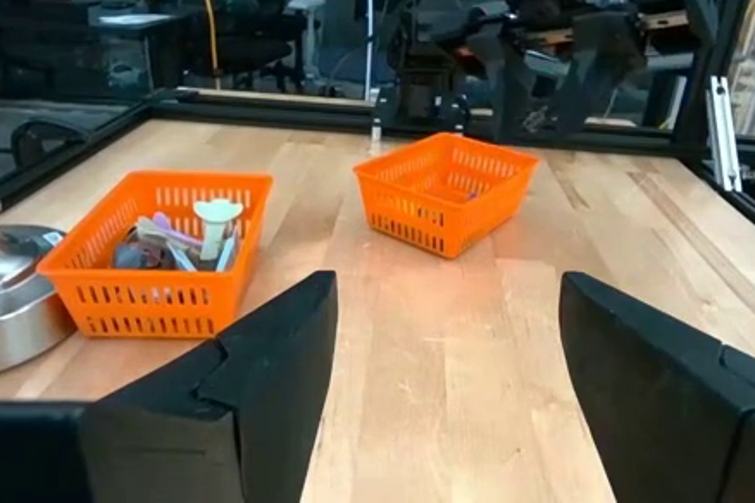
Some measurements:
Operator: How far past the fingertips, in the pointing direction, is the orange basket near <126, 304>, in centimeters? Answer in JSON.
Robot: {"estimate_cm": 19.1}
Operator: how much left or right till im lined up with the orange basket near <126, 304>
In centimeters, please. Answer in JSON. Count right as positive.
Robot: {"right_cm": -17.0}
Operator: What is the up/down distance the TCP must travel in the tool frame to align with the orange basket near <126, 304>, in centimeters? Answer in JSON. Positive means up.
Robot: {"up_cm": -11.5}
